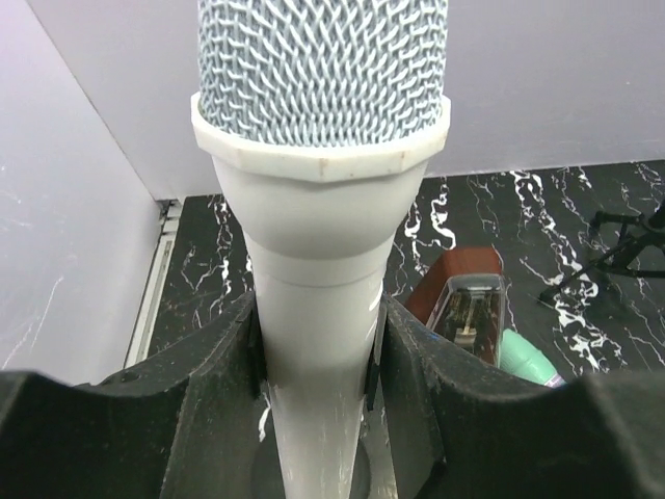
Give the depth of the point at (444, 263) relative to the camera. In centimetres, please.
29.2 cm.
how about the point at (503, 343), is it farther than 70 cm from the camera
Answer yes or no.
No.
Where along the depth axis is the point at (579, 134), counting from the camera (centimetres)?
55.5 cm.
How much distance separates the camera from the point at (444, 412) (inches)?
2.6 in.
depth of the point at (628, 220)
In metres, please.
0.449 m.
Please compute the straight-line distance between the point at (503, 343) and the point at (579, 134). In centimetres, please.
33.9 cm.
